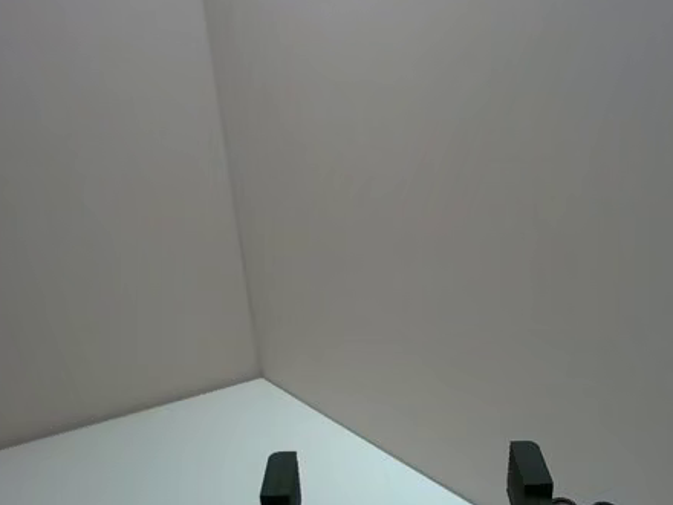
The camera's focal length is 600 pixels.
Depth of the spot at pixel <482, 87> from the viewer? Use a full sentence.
Relative to the camera, the spot at pixel <482, 87> sits at a depth of 44.4 cm.

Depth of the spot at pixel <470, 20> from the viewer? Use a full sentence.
Relative to the camera, the spot at pixel <470, 20> sits at a depth of 44.3 cm.

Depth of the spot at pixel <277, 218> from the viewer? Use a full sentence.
Relative to the camera, the spot at pixel <277, 218> sits at a depth of 80.5 cm.

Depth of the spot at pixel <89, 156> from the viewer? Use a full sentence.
Relative to the camera, the spot at pixel <89, 156> sits at a depth of 83.8 cm.

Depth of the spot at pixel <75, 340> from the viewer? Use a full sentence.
Relative to the camera, the spot at pixel <75, 340> sits at a depth of 84.6 cm.

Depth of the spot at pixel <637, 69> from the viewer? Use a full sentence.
Relative to the camera, the spot at pixel <637, 69> sits at a depth of 33.4 cm.

